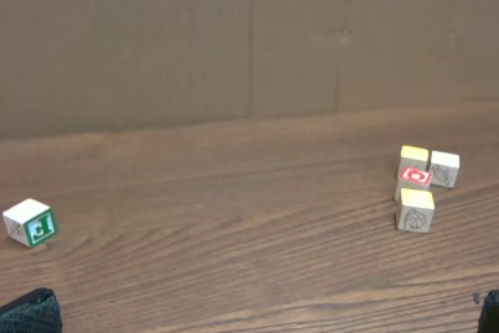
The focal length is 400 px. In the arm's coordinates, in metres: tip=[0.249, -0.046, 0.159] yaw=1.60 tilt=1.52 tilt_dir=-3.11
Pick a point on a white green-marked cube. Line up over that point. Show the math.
White green-marked cube: at (30, 222)
Going straight down, the gripper lands: below the picture
Gap right in the picture ≈ -0.203 m
Gap up in the picture ≈ 0.219 m
Picture right, in the arm's axes = (cos(yaw), sin(yaw)) = (cos(1.60), sin(1.60)) = (-0.029, 1.000)
Picture up, in the arm's axes = (-sin(yaw), cos(yaw)) = (-1.000, -0.029)
Move = gap right × picture right + gap up × picture up = -0.203 × (-0.029, 1.000) + 0.219 × (-1.000, -0.029) = (-0.213, -0.209) m
Target = tip + move = (0.249, -0.046) + (-0.213, -0.209) = (0.036, -0.255) m
Length of the move = √((-0.213)² + (-0.209)²) = 0.298 m
Lined up already (within 0.02 m)? 0.298 ≥ 0.02, so no
